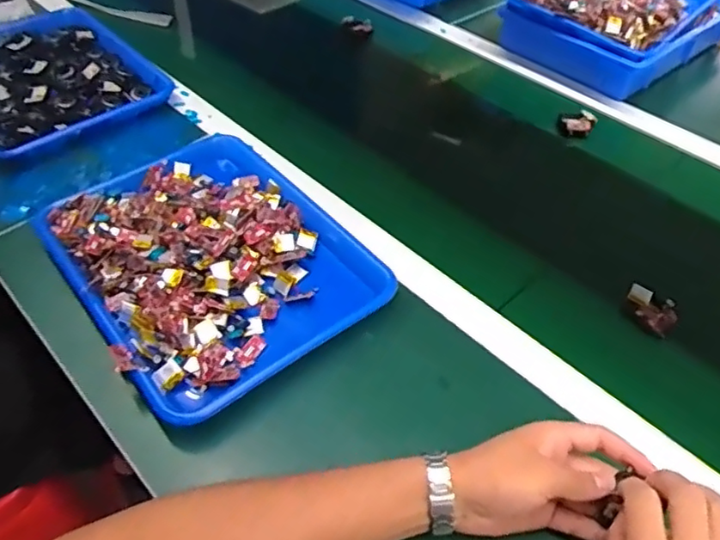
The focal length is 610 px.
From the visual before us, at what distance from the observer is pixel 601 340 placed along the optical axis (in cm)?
58.3

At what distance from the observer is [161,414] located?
495 mm

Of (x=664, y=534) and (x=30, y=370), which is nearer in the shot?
(x=664, y=534)

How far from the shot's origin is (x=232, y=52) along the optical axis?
1.66 meters

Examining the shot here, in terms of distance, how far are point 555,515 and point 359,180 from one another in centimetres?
76.6

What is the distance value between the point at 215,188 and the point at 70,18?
0.47 meters

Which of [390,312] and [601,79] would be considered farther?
[601,79]

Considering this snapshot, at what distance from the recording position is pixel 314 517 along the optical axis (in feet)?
1.32

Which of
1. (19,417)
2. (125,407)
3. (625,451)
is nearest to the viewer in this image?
(625,451)

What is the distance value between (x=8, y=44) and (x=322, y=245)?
590mm

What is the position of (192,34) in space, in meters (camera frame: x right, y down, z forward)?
(-0.444, -0.624, 1.611)

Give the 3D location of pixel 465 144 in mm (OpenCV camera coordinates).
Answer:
(243, -291, 1402)

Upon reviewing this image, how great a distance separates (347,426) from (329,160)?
0.61 meters

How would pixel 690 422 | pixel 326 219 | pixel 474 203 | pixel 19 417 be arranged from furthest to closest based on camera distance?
pixel 474 203
pixel 19 417
pixel 326 219
pixel 690 422

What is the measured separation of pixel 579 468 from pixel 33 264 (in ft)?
1.99

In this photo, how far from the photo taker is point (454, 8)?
102.4 centimetres

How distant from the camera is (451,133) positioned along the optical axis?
139.6 cm

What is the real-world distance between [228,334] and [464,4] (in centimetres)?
75.5

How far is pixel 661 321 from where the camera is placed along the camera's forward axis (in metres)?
0.57

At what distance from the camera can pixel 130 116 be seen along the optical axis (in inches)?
30.90

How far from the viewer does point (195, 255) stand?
58.5 cm

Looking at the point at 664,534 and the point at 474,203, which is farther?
the point at 474,203

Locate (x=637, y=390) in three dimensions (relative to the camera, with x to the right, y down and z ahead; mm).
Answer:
(263, 114, 575)
